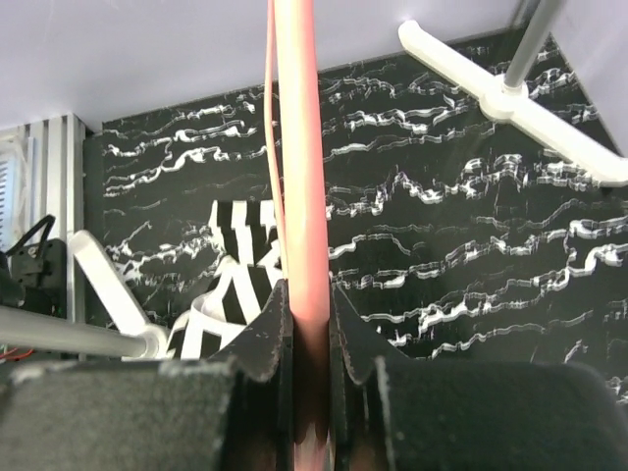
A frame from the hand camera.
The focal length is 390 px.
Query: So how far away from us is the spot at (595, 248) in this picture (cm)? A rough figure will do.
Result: roughly 47 cm
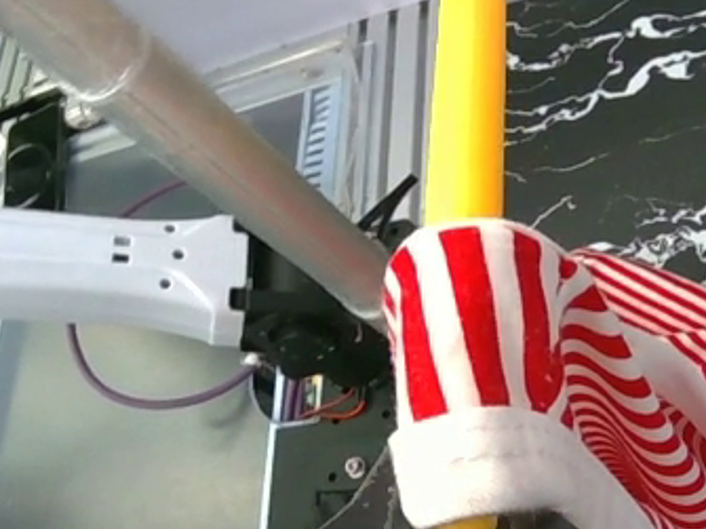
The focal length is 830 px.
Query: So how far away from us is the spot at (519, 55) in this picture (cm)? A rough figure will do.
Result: roughly 64 cm
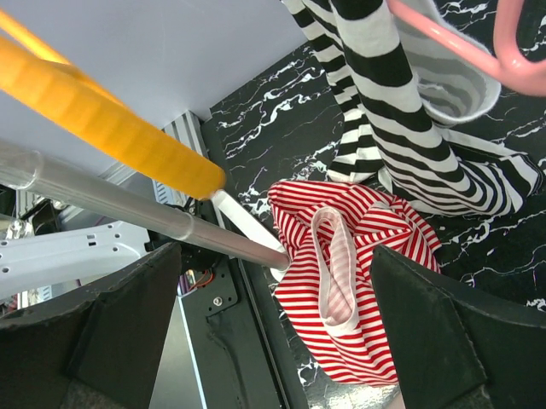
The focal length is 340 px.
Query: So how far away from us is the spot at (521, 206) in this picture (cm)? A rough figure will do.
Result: roughly 40 cm
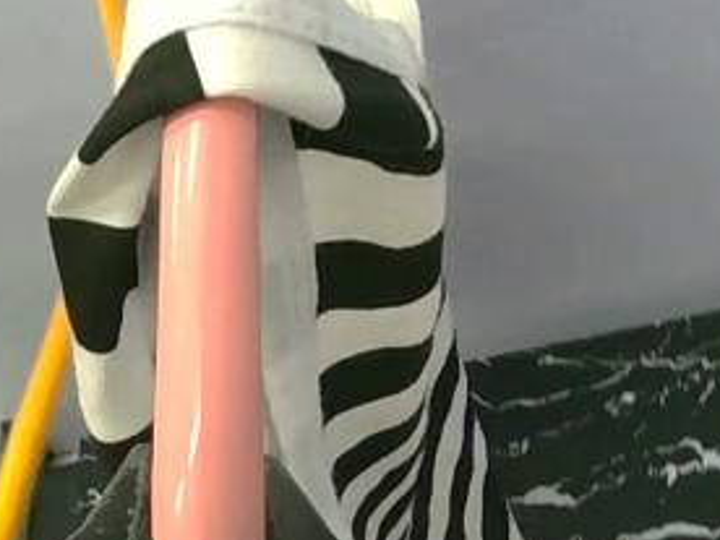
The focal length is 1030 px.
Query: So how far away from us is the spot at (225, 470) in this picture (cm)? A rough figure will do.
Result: roughly 10 cm
